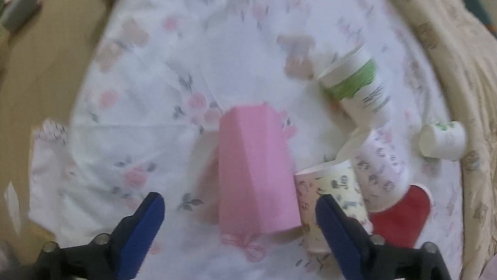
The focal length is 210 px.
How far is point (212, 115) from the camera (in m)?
0.20
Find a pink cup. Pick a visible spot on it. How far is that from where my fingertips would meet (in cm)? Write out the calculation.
Where the fingertips would meet: at (239, 194), depth: about 13.1 cm
Pink cup: at (258, 201), depth: about 13.6 cm
Ahead = object depth - fingertip depth = 13.6 - 13.1 = 0.5 cm
Right of the fingertips: about 1.3 cm
Down from the fingertips: about 0.6 cm
Total distance = sqrt(ahead^2 + right^2 + down^2) = sqrt(0.5^2 + 1.3^2 + 0.6^2) = 1.5 cm
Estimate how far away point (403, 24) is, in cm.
29.5
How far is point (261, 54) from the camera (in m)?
0.22
